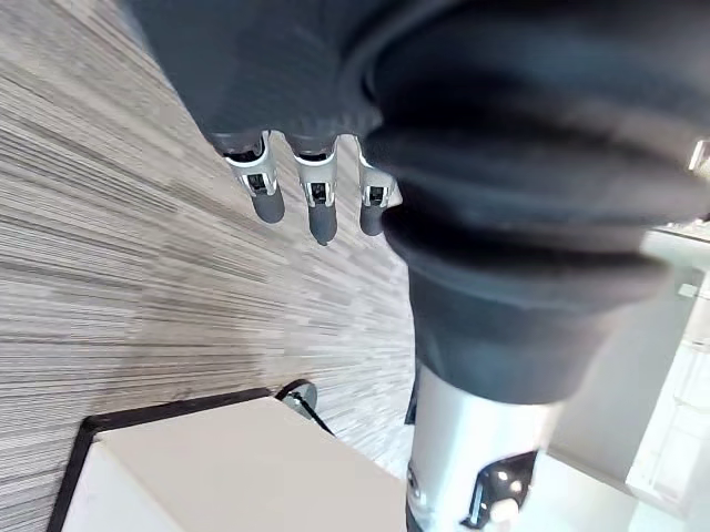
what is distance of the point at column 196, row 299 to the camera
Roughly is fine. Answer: 0.79m.
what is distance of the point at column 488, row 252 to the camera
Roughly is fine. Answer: 0.05m.
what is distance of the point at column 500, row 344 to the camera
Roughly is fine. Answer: 0.07m.
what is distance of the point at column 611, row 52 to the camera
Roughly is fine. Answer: 0.04m.
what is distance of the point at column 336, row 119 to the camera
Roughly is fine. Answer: 0.06m.
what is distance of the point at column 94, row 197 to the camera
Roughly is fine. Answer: 0.55m.
